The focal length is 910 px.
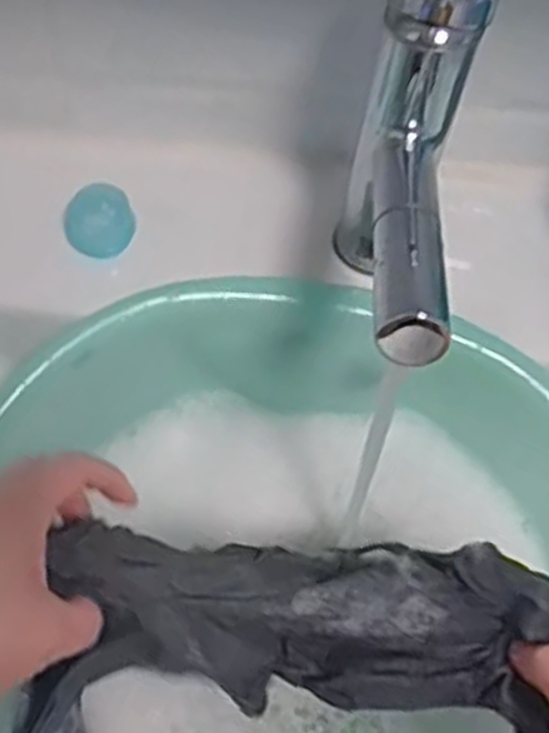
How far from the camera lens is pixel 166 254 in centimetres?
64.3

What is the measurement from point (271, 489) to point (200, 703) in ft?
0.42

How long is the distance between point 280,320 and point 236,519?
12.8cm

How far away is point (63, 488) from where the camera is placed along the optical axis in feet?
1.34

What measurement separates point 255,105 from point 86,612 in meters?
0.33

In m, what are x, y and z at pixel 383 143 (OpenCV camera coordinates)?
(0.054, -0.113, 0.462)

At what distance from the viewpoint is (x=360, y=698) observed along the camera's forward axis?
0.43 meters

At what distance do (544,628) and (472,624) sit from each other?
0.03 m

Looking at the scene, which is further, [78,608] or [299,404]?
[299,404]

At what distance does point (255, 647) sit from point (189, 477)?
172 mm

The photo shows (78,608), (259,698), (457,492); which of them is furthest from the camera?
(457,492)

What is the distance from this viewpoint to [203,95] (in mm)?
580

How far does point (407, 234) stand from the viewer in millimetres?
416

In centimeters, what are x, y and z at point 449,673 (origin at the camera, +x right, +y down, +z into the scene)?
(7.2, 13.0, 43.0)

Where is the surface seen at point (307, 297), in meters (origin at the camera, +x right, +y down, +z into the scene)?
(0.017, -0.042, 0.537)

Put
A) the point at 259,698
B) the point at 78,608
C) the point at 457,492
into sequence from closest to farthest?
the point at 78,608 → the point at 259,698 → the point at 457,492

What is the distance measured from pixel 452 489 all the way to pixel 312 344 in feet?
0.44

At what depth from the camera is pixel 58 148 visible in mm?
627

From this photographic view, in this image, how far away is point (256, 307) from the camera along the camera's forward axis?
54.0 cm

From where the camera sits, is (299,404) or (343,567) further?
(299,404)

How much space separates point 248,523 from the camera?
1.903 ft

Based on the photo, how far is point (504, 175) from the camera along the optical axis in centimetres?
61.5

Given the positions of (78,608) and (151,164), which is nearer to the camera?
(78,608)
